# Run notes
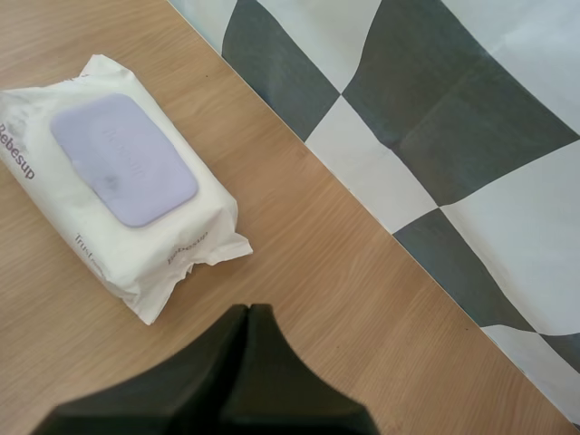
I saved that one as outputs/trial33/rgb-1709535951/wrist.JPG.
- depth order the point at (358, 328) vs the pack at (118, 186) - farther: the point at (358, 328)
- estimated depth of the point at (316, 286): 37.2 cm
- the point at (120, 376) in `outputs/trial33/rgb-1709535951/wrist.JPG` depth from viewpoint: 28.4 cm
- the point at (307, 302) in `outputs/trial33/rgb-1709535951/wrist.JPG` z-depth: 36.2 cm
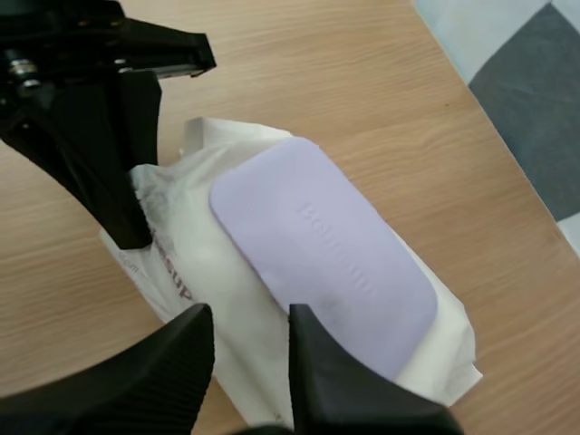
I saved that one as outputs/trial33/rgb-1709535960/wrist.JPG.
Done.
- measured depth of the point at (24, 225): 22.3 cm
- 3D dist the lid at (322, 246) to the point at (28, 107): 12.4 cm
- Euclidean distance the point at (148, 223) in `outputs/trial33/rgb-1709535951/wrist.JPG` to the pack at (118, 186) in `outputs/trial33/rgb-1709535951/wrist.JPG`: 3.6 cm
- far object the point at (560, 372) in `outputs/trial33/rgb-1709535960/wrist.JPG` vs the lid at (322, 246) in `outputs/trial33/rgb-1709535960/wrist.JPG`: the point at (560, 372) in `outputs/trial33/rgb-1709535960/wrist.JPG`
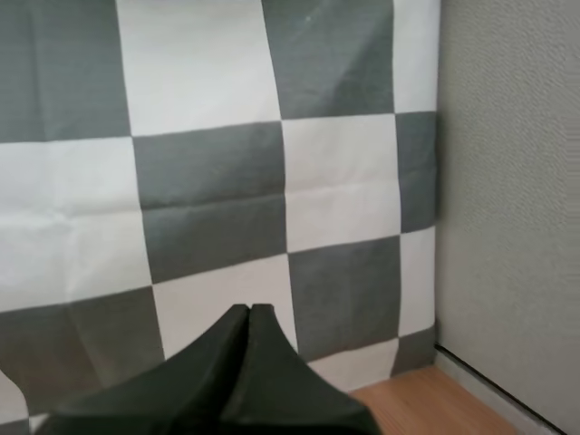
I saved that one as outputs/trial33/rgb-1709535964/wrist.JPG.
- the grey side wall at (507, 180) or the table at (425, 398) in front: the grey side wall
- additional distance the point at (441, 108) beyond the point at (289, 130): 7.9 cm
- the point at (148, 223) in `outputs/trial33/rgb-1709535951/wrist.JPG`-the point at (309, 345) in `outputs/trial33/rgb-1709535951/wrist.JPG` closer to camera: the point at (148, 223) in `outputs/trial33/rgb-1709535951/wrist.JPG`
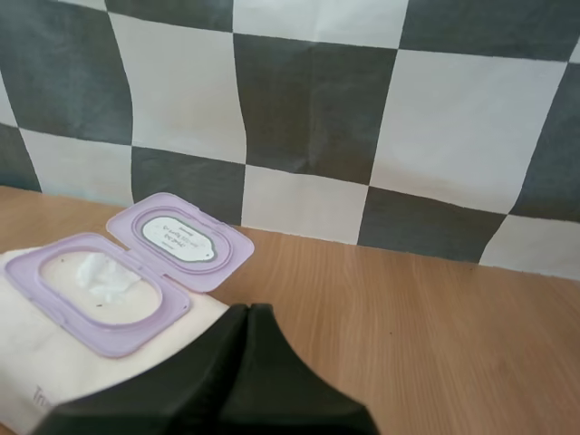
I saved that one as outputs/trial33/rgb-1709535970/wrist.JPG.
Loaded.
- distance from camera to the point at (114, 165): 46.9 cm
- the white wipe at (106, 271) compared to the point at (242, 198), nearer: the white wipe at (106, 271)
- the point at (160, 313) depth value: 22.7 cm
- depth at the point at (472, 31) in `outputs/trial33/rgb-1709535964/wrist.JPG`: 41.2 cm
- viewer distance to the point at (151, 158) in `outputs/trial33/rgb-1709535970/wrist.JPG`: 45.9 cm
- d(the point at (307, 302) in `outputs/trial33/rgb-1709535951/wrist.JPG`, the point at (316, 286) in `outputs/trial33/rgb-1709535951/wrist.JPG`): 2.1 cm
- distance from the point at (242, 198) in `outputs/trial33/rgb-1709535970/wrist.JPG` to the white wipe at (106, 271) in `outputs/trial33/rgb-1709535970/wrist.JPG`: 23.7 cm
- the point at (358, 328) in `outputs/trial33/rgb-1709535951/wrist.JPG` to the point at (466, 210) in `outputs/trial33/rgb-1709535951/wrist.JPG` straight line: 16.1 cm
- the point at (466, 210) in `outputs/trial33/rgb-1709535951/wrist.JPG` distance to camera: 32.0 cm
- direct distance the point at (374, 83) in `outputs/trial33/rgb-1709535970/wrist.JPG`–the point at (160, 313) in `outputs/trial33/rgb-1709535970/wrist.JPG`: 28.0 cm
